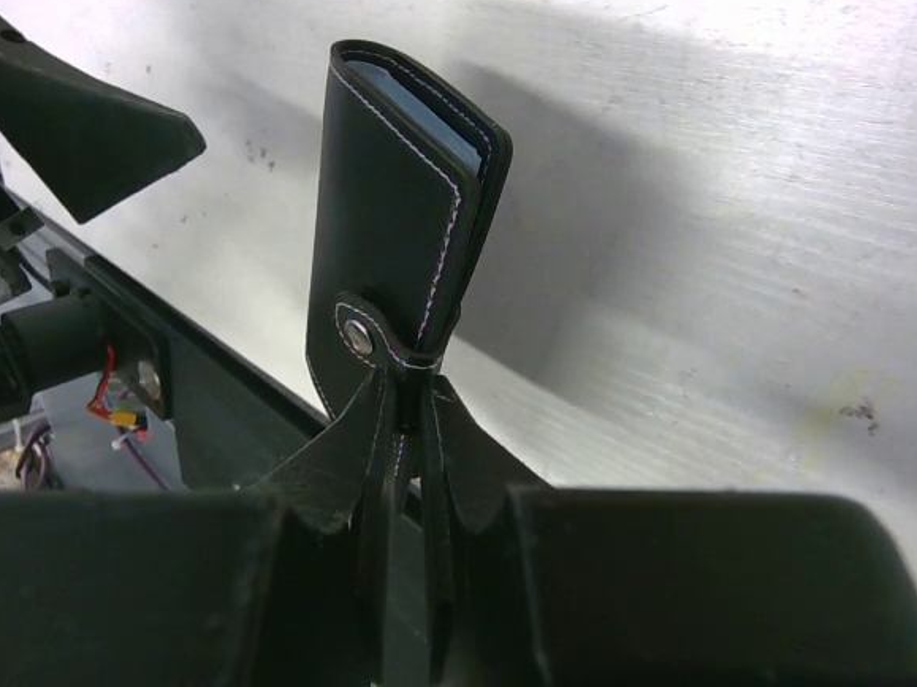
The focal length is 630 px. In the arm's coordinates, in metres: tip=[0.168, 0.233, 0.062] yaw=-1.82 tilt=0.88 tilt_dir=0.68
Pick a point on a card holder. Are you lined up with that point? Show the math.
Card holder: pixel (393, 228)
Spot straight below the gripper: (554, 311)
Gap right in the image ≈ -0.001 m
Gap up in the image ≈ 0.038 m
Image right, in the arm's axes = (cos(yaw), sin(yaw)) = (cos(-1.82), sin(-1.82)) = (-0.247, -0.969)
Image up, in the arm's axes = (-sin(yaw), cos(yaw)) = (0.969, -0.247)
Move = gap right × image right + gap up × image up = -0.001 × (-0.247, -0.969) + 0.038 × (0.969, -0.247) = (0.037, -0.008) m
Target = tip + move = (0.168, 0.233) + (0.037, -0.008) = (0.205, 0.225) m
Distance to move = √(0.037² + (-0.008)²) = 0.038 m
Lined up (within 0.02 m)? 0.038 ≥ 0.02, so no
